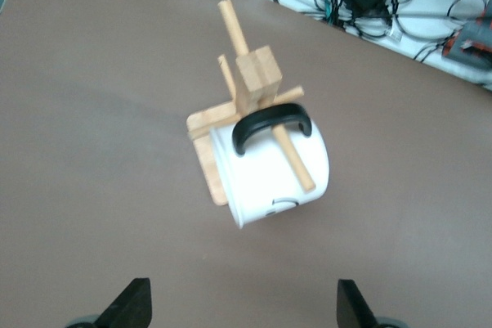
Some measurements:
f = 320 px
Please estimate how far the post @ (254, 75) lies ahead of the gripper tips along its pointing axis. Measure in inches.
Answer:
2.4 inches.
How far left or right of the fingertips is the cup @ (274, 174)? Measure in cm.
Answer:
1.8 centimeters right.
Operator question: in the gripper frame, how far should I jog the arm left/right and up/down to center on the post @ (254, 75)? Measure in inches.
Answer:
0.1 inches right, then 4.9 inches up.
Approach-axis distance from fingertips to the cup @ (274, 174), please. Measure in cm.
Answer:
9.1 centimeters.
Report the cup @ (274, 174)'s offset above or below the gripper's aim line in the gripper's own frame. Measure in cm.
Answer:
5.6 centimeters up.
